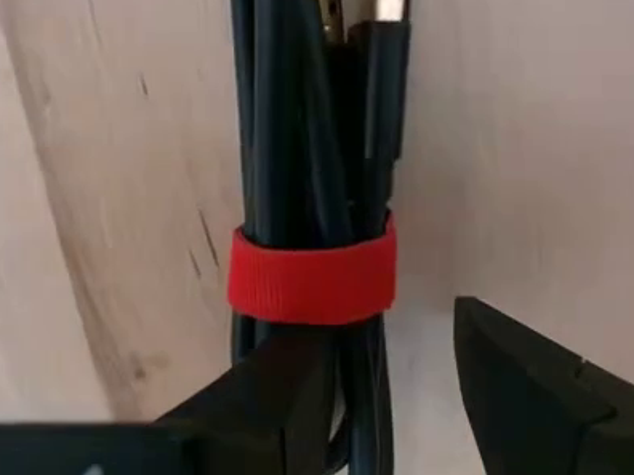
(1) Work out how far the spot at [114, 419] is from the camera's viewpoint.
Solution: 127 mm
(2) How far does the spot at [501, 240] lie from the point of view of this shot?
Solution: 113 mm
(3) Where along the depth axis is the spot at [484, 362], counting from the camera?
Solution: 86 mm
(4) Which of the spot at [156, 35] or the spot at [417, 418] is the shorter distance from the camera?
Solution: the spot at [156, 35]
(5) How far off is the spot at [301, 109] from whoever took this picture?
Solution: 88 mm
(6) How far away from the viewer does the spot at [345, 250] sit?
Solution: 89 mm
